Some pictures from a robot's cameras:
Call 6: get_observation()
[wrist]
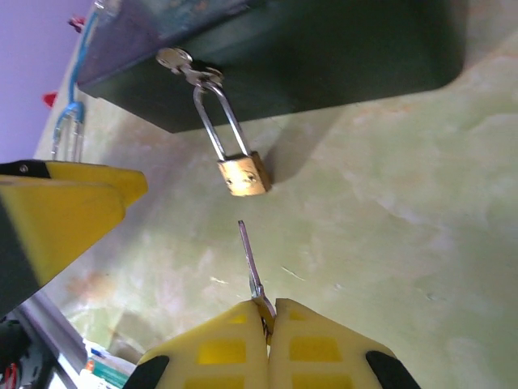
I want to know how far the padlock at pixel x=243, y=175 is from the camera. 0.194 meters
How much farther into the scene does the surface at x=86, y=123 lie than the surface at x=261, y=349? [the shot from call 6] 0.380 meters
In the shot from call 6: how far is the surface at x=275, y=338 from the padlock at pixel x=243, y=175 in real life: 0.133 meters
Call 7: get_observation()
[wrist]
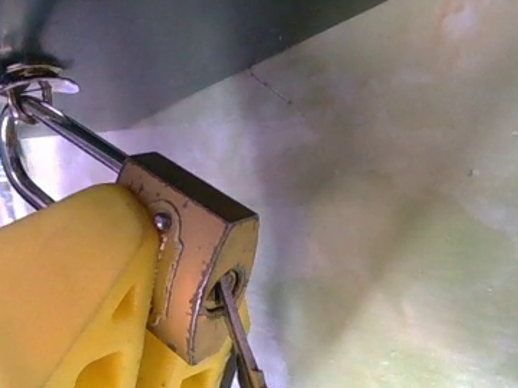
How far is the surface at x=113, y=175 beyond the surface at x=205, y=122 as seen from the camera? 0.086 meters
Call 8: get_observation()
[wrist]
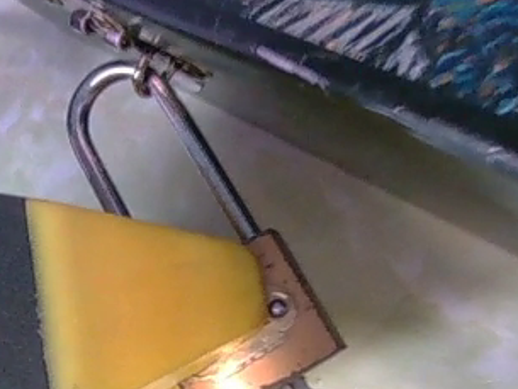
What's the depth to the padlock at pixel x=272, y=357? 0.115 meters
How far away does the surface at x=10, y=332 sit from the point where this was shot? 0.098 meters
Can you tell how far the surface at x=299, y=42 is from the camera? 0.086 meters
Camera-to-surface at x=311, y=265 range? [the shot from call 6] 0.170 meters
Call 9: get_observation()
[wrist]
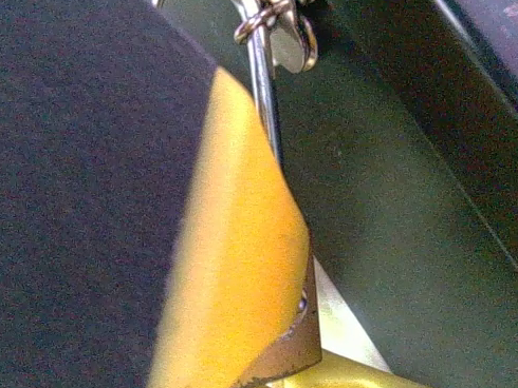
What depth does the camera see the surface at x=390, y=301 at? 0.130 meters
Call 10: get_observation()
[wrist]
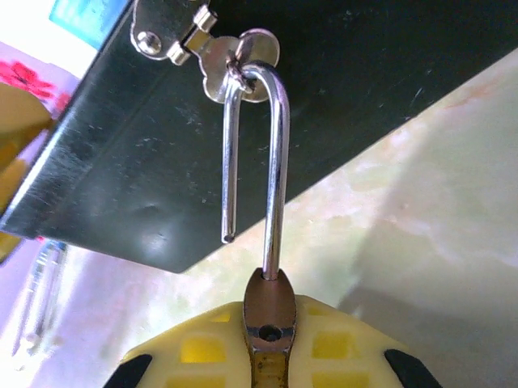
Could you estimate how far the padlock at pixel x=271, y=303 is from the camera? 0.080 meters
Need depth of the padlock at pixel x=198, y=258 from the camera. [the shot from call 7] 0.091 meters
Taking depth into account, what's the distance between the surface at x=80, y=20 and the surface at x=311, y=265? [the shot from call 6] 0.769 meters
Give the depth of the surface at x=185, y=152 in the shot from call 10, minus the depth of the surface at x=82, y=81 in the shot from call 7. -0.027 meters
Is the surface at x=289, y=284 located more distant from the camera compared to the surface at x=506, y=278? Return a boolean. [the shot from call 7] true
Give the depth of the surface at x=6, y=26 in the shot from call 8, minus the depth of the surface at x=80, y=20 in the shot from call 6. -0.404 meters
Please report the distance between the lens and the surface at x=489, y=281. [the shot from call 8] 0.144 meters
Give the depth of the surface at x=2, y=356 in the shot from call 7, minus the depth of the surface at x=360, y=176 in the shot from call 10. -0.030 meters
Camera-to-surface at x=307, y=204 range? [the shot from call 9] 0.138 meters
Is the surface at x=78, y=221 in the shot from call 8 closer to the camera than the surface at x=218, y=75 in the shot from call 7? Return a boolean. true
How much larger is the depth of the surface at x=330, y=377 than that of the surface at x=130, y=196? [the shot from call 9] 0.041 meters
